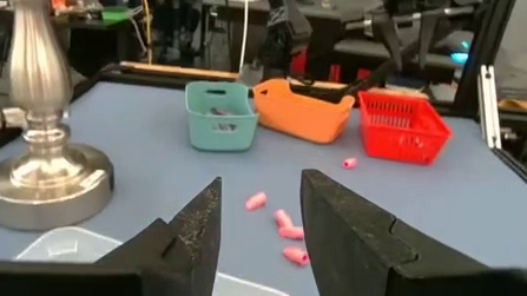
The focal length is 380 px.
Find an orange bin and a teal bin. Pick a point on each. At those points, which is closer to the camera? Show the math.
Orange bin: at (310, 118), depth ≈ 58.1 cm
Teal bin: at (219, 122), depth ≈ 52.0 cm
Comparison: 52.0 < 58.1
Closer: teal bin
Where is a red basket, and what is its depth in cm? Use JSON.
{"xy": [404, 130], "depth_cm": 52.3}
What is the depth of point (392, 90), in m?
0.916
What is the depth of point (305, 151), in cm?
56.6
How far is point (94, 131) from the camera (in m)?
0.582
